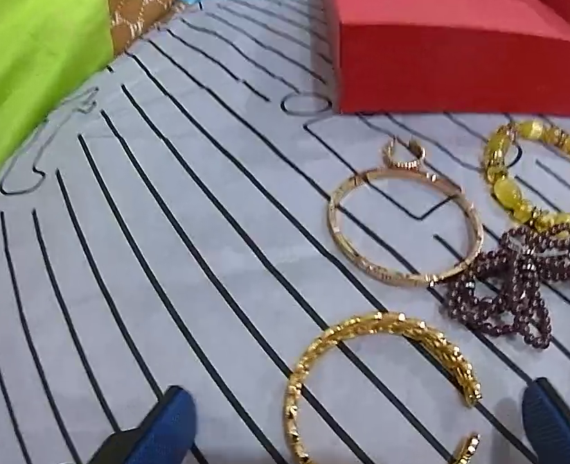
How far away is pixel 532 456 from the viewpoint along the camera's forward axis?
0.095 m

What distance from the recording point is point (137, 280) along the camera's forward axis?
0.495 ft

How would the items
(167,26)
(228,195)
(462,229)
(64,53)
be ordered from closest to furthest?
1. (462,229)
2. (228,195)
3. (64,53)
4. (167,26)

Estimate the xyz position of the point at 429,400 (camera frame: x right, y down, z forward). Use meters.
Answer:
(0.041, 0.049, 0.113)

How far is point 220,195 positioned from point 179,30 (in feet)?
0.645

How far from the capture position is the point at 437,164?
0.576ft

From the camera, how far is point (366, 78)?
0.189m

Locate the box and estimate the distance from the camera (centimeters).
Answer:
[494,42], 16.9 centimeters

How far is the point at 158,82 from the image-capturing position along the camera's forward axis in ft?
0.804

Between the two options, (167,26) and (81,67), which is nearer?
(81,67)

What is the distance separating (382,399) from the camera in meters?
0.115

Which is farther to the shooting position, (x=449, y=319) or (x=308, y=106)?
(x=308, y=106)

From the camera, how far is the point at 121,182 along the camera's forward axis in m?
0.186

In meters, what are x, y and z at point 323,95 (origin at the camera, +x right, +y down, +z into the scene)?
(0.018, -0.072, 0.217)

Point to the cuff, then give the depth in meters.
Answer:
(381, 411), 0.112 meters

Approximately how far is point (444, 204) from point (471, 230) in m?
0.016

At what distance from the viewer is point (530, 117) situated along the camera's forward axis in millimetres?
195

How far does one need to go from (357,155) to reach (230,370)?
0.106 meters

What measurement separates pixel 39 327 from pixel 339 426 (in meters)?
0.116
